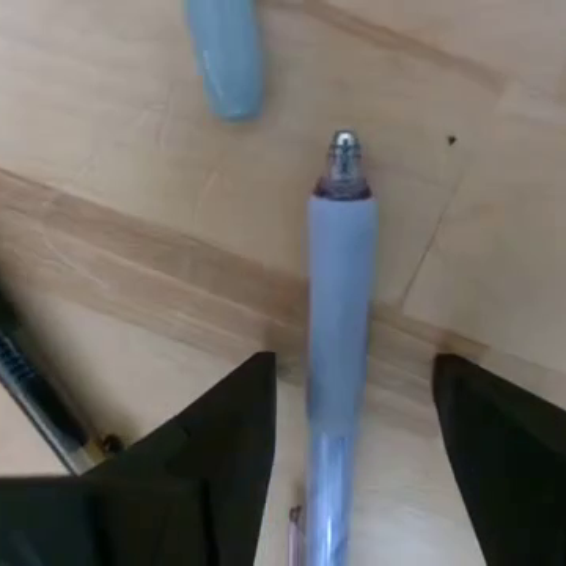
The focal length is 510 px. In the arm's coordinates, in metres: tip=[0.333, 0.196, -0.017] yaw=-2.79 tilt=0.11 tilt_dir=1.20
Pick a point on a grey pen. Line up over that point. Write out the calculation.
Grey pen: at (340, 299)
Spot straight below the gripper: (354, 371)
Error right in the image ≈ -0.004 m
Error up in the image ≈ 0.025 m
Image right, in the arm's axes = (cos(yaw), sin(yaw)) = (cos(-2.79), sin(-2.79)) = (-0.939, -0.344)
Image up, in the arm's axes = (-sin(yaw), cos(yaw)) = (0.344, -0.939)
Move = error right × image right + error up × image up = -0.004 × (-0.939, -0.344) + 0.025 × (0.344, -0.939) = (0.012, -0.022) m
New position = tip + move = (0.333, 0.196) + (0.012, -0.022) = (0.345, 0.174) m
Length of the move = √(0.012² + (-0.022)²) = 0.025 m
Lined up before the move (within 0.02 m)? 0.025 ≥ 0.02, so no
